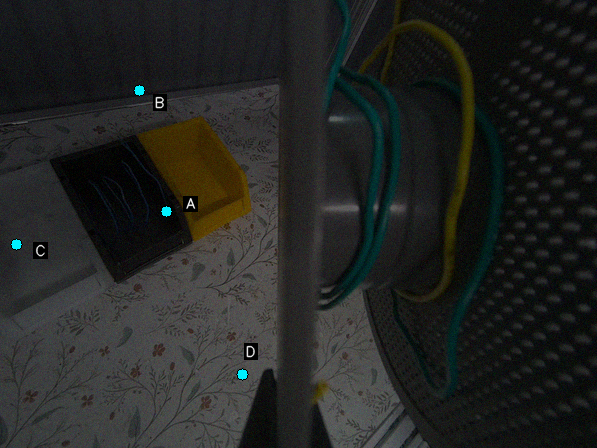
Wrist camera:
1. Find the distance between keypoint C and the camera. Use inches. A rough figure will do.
It's 15in away.
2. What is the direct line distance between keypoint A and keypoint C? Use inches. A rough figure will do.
About 8in.
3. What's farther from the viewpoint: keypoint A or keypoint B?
Keypoint B.
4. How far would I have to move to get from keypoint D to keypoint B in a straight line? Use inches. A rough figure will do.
About 23in.
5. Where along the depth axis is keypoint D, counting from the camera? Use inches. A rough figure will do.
About 16in from the camera.
